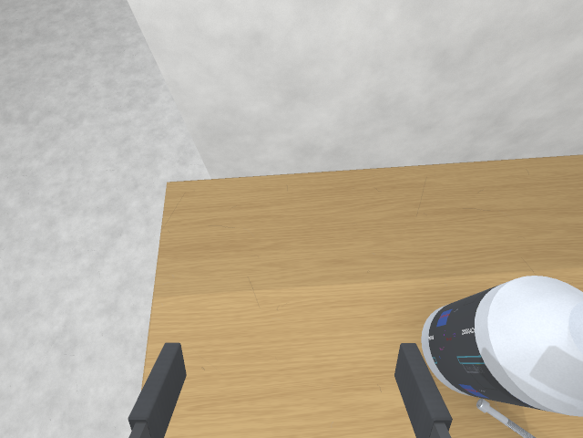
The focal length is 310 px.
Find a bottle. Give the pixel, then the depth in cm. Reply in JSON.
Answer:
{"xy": [512, 345], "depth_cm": 14.8}

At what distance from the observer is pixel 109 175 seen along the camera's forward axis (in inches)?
51.67

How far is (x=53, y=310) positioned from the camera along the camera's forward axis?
3.535ft

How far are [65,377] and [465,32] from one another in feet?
4.374

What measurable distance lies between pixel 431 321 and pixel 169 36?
13.99 inches

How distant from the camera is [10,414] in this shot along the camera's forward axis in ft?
3.107

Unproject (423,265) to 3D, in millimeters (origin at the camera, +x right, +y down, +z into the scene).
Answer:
(116, 40, 269)

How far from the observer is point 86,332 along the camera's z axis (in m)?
1.045

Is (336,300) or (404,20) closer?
(336,300)

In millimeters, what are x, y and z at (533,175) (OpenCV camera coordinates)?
(241, -43, 306)

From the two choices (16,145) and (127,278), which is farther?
(16,145)

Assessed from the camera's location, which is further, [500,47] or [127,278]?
[127,278]

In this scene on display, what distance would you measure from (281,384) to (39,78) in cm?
203.6

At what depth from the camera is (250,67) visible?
346 mm

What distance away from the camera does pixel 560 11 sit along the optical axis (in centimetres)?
31.0

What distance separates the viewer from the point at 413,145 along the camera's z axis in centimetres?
49.5

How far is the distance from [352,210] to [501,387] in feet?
0.563

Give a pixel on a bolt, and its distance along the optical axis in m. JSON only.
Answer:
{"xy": [503, 419], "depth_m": 0.215}

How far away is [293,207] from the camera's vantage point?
0.295 metres
